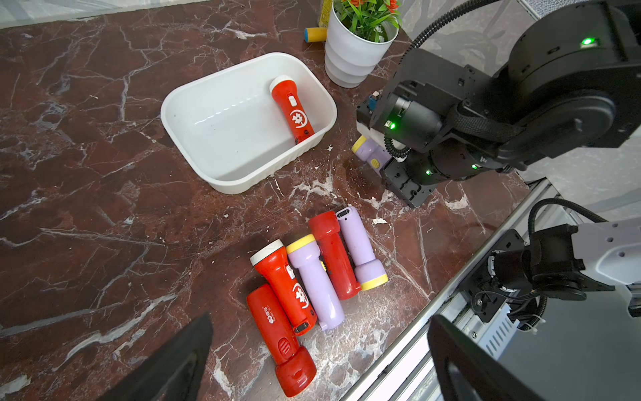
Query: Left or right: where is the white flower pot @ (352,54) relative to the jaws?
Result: Right
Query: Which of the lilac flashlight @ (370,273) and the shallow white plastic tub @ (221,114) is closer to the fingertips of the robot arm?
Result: The lilac flashlight
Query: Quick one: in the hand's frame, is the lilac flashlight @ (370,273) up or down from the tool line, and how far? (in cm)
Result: Down 15.0 cm
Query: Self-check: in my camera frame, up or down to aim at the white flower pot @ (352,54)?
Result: Up
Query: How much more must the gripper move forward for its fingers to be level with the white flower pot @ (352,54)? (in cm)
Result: 41.5 cm
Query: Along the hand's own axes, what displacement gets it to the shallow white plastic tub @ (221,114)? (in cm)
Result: Left 16.8 cm; up 3.5 cm; forward 34.7 cm
